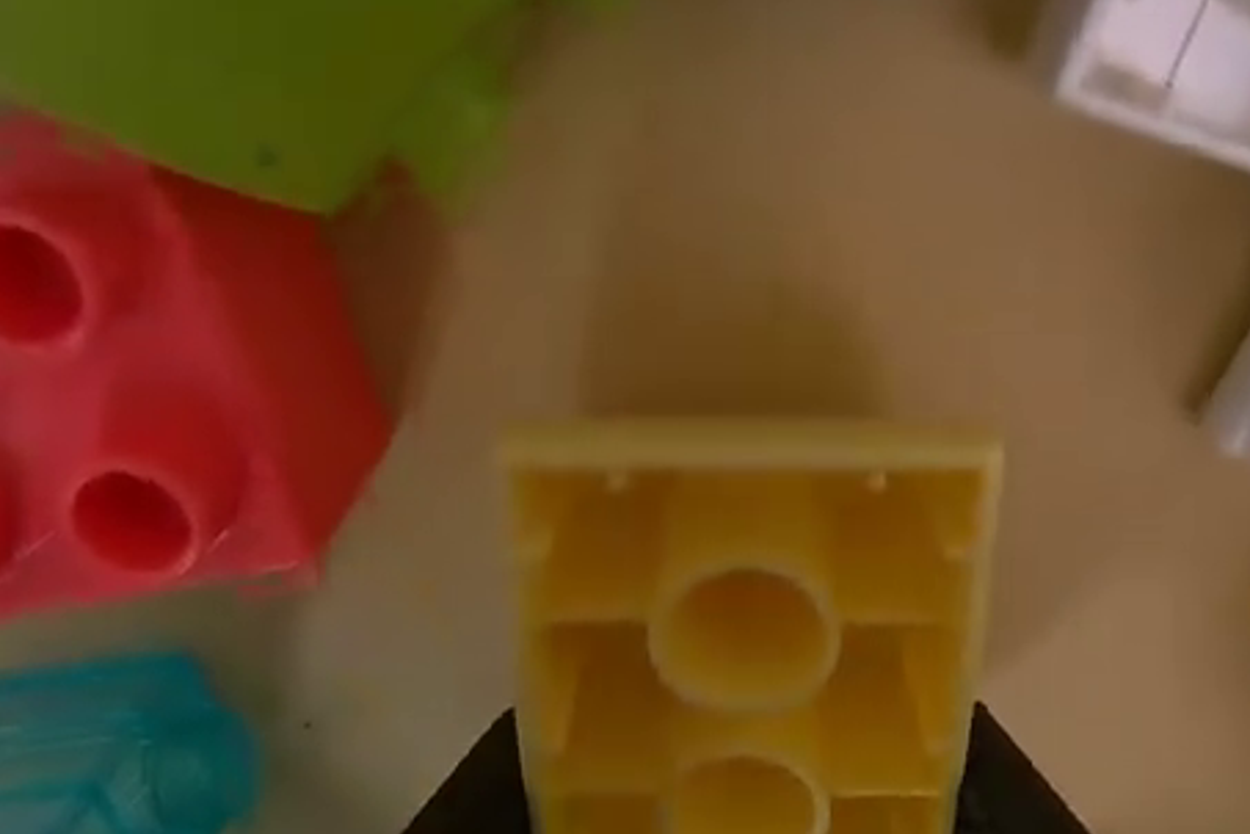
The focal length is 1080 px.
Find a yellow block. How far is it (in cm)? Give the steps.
Position in the image: (757, 597)
Edge pixels: (522, 704), (969, 704)
Span in the image = 969 − 522 = 447 px
True span ≈ 3.2 cm
Depth = focal length × true span / span in the image = 1080 × 3.2 / 447 = 7.7 cm
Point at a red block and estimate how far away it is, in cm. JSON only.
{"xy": [106, 385], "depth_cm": 6.8}
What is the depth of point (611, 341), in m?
0.09
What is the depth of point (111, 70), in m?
0.06
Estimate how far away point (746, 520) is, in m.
0.07
